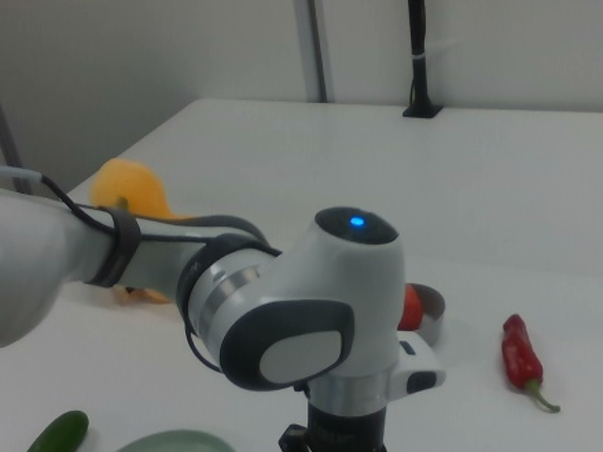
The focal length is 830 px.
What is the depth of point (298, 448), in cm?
83.6
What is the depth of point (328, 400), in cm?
73.1
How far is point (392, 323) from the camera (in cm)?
69.5
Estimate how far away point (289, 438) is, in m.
0.833
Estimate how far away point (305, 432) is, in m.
0.819
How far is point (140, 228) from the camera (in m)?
0.675
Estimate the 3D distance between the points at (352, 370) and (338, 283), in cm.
9.3
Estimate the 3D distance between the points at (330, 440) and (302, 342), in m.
0.160
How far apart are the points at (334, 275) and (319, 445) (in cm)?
20.4
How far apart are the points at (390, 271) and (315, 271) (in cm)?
6.3
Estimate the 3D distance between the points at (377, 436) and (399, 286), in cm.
16.7
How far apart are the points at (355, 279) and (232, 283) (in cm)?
9.6
